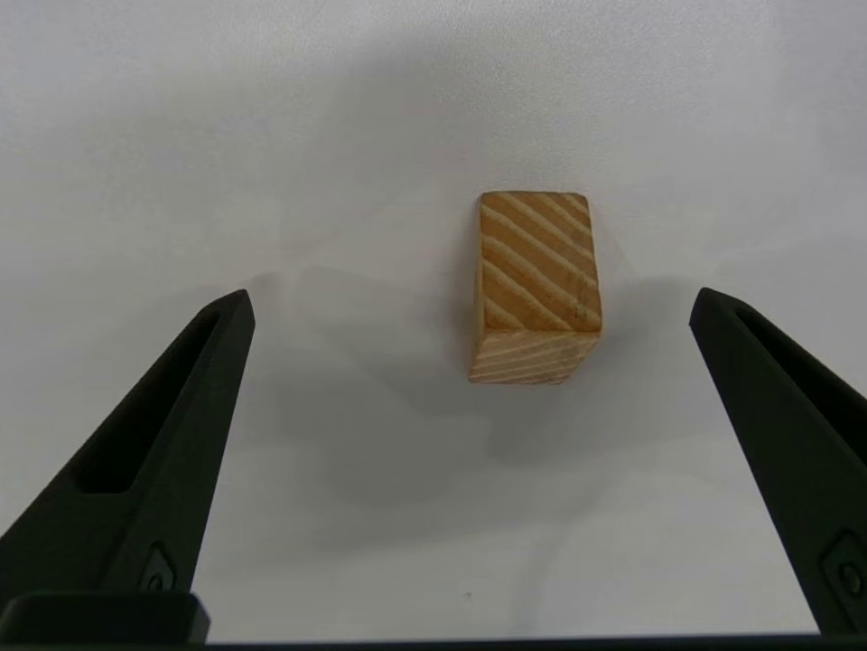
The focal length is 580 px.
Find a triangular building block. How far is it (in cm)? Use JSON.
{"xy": [536, 289], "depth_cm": 12.1}
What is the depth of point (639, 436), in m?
0.158
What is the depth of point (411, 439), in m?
0.155
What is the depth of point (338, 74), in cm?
12.3
